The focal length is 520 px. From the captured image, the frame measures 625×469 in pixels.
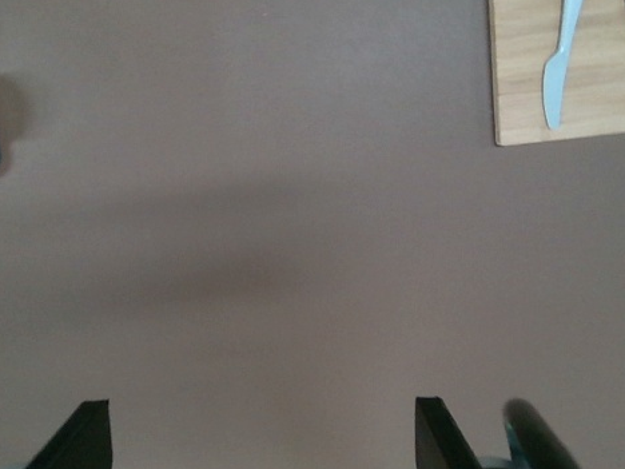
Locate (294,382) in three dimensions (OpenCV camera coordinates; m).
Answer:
(-0.023, 0.187, 0.659)

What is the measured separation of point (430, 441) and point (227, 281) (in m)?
0.513

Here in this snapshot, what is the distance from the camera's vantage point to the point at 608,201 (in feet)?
1.959

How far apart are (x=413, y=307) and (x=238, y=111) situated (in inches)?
12.27

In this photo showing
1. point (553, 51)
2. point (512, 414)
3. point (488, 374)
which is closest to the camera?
point (512, 414)

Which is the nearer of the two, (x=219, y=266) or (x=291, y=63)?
(x=291, y=63)

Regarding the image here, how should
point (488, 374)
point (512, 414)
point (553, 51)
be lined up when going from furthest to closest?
point (488, 374) → point (553, 51) → point (512, 414)

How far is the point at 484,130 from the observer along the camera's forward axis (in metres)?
0.580

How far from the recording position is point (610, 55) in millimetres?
550

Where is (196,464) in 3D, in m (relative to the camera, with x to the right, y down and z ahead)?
(-0.154, 0.306, 0.691)

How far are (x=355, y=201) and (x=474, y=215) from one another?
13.9 cm

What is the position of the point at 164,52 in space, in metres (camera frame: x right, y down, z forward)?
(-0.165, -0.203, 0.565)

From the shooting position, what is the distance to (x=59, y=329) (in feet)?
2.125

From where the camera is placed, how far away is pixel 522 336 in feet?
2.097

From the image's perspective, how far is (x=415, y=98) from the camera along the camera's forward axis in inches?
22.57

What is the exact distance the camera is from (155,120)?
0.583m

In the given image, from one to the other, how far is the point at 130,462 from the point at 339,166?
0.484m

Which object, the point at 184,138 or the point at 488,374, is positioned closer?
the point at 184,138

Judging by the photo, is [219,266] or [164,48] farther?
[219,266]

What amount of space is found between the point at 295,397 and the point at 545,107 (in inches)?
17.84

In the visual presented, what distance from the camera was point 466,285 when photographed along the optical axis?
625 mm

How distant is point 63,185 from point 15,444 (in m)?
0.369

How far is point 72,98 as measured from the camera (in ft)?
1.897
